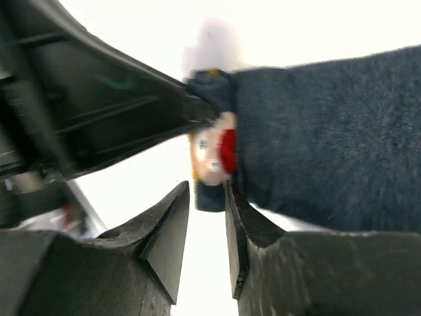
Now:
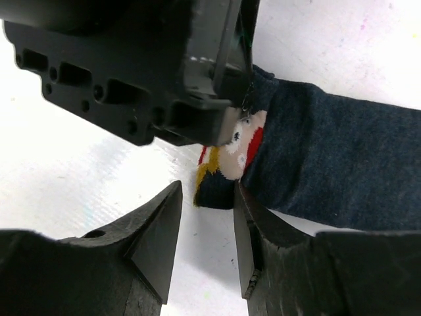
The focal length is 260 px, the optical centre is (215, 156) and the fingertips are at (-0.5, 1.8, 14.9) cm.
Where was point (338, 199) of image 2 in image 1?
[329, 198]
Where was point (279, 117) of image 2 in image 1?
[242, 113]
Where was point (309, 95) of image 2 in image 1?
[260, 81]
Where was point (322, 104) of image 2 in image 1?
[278, 86]
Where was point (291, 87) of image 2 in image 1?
[245, 78]
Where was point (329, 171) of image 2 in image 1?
[308, 165]
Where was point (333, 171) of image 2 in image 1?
[314, 164]
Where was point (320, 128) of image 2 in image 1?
[277, 118]
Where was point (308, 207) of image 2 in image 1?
[297, 207]
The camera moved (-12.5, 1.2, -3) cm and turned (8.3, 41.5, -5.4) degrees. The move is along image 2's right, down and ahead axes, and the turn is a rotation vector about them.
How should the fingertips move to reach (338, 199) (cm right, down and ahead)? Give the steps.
Match in image 1: (329, 198)
Lens distortion: small
Without the rotation = (329, 198) rotated by (-8.3, -41.5, 5.4) degrees = (125, 239)
Shift in x = 125 - 338 = -213 px
Pixels from centre = 125 - 215 = -90 px
Depth = (focal length · move right - pixels from centre · move ahead) / shift = (260 · (-12.5) - (-90) · (-3)) / (-213) = (-3250 - 270) / (-213) = -3520 / (-213) = 16.5 cm
Right of the camera = (x - centre x) · depth / focal length = (338 - 215) · 16.5 / 260 = 7.8 cm
Down from the camera = (y - centre y) · depth / focal length = (199 - 156) · 16.5 / 260 = 2.7 cm
From the fingertips = (right, down, depth) - fingertips = (7.8, 2.7, 16.5) - (-0.5, 1.8, 14.9) = (8.3, 0.9, 1.6) cm
Between the fingers? no
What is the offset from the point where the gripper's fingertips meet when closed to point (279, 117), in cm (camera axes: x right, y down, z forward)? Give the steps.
Match in image 1: (242, 113)
Lens distortion: small
Without the rotation = (242, 113) rotated by (-8.3, -41.5, 5.4) degrees = (34, 141)
Shift in x = 34 - 279 = -245 px
Pixels from centre = 34 - 215 = -181 px
Depth = (focal length · move right - pixels from centre · move ahead) / shift = (260 · (-12.5) - (-181) · (-3)) / (-245) = (-3250 - 543) / (-245) = -3793 / (-245) = 15.5 cm
Right of the camera = (x - centre x) · depth / focal length = (279 - 215) · 15.5 / 260 = 3.8 cm
Down from the camera = (y - centre y) · depth / focal length = (117 - 156) · 15.5 / 260 = -2.3 cm
From the fingertips = (right, down, depth) - fingertips = (3.8, -2.3, 15.5) - (-0.5, 1.8, 14.9) = (4.3, -4.1, 0.6) cm
Between the fingers? no
